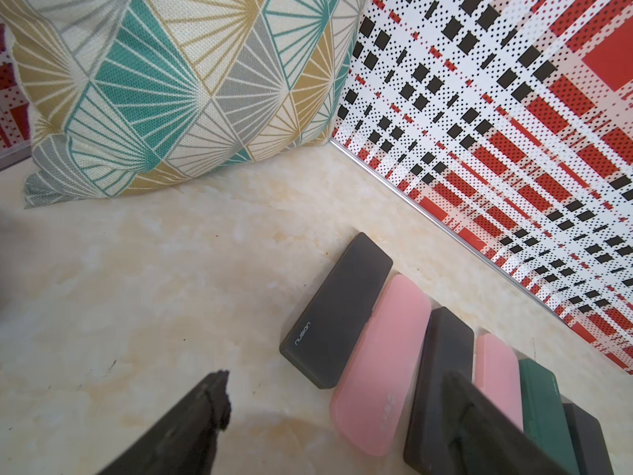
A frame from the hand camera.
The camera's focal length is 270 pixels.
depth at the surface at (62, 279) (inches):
9.6
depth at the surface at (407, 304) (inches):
14.7
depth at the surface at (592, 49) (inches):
12.8
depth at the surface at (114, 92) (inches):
8.2
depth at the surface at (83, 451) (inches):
8.0
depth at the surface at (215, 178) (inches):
14.1
